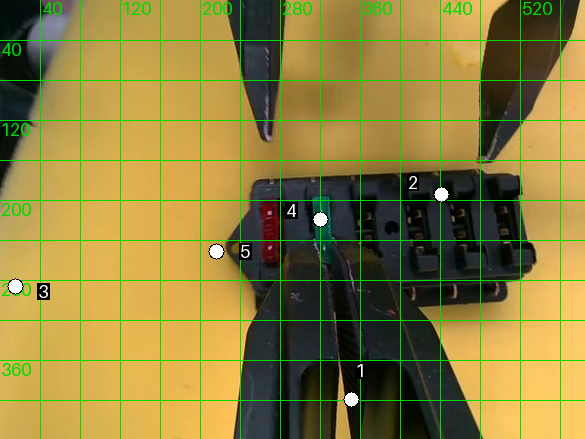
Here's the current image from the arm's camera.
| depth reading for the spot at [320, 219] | 11.5 centimetres. |
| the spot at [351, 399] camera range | 6.6 centimetres. |
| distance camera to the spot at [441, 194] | 12.3 centimetres. |
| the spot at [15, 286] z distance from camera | 13.8 centimetres. |
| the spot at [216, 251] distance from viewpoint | 14.0 centimetres. |
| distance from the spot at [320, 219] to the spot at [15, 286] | 12.0 centimetres. |
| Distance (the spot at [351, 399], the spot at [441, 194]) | 8.1 centimetres. |
